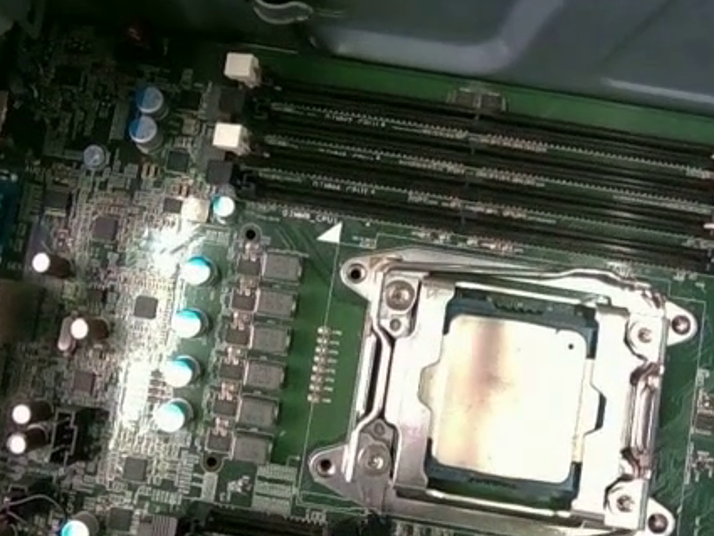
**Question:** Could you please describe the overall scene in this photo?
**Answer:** The photo shows the inside of a computer, with a green circuit board carrying a processor held in a metal socket frame. Long dark memory slots run across the board above the socket, and small capacitors and other components fill the left side. A grey surface is visible along the top edge.

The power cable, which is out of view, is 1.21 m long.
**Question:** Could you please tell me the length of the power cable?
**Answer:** The power cable is 1.21 m long.

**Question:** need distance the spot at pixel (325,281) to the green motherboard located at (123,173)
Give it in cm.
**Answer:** Roughly 6.8 centimeters.

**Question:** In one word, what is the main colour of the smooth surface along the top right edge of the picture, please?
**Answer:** Grey

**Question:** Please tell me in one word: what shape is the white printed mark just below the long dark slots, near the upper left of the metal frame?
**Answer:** Triangle

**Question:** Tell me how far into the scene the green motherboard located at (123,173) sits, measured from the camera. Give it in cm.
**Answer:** Roughly 19.3 centimeters.

